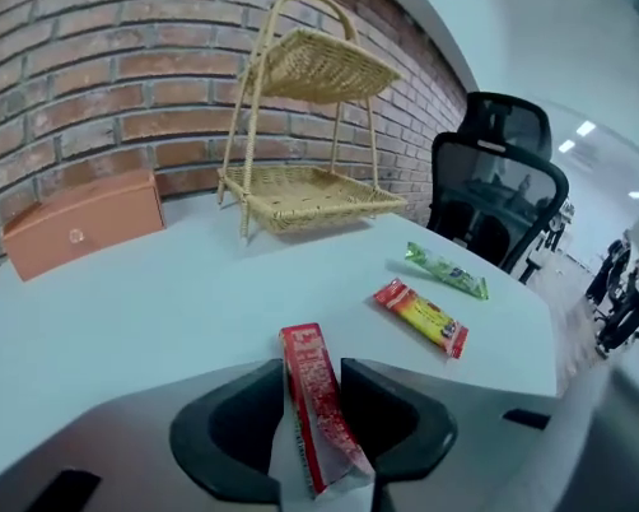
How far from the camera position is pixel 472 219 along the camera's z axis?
0.630 metres

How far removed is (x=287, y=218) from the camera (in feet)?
0.550

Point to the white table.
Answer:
[126, 315]

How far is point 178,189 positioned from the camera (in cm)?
33.0

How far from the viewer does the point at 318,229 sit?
0.272 m

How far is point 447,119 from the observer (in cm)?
89.8

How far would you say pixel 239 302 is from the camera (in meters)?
0.142

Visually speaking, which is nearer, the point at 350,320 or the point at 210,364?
the point at 210,364

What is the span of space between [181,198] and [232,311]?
1.134 feet

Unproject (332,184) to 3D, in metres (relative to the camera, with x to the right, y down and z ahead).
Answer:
(0.028, -0.147, 0.381)

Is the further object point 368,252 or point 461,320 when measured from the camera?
point 368,252

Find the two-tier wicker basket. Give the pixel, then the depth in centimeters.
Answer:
(311, 192), 36.5 centimeters

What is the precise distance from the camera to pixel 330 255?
218 mm

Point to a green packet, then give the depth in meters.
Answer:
[447,270], 0.193 meters

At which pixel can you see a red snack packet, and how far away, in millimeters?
[315,410], 77 millimeters

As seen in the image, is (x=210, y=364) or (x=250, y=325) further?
(x=250, y=325)

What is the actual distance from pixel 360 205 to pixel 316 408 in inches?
7.76

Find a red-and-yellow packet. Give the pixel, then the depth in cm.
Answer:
[420, 315], 14.6 cm

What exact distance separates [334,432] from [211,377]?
2.42 inches

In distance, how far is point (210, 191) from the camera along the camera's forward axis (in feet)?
1.238

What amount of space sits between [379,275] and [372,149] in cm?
21.3

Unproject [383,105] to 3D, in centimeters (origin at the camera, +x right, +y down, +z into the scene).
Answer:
(23.1, -53.4, 57.3)
